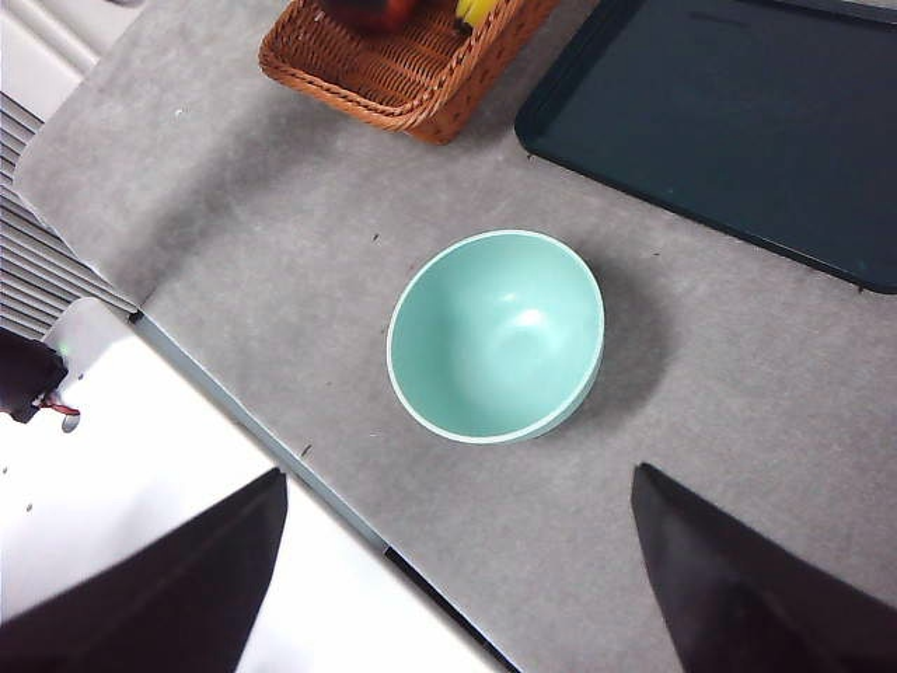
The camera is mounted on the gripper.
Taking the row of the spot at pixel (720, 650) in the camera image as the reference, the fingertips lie above it.
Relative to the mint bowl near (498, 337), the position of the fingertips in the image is lower.
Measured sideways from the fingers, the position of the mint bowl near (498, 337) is 2 centimeters to the right.
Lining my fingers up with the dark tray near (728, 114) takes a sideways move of 16 centimeters to the right.
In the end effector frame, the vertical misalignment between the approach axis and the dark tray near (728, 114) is 6 centimeters up.
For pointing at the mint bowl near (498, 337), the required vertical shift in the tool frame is down.
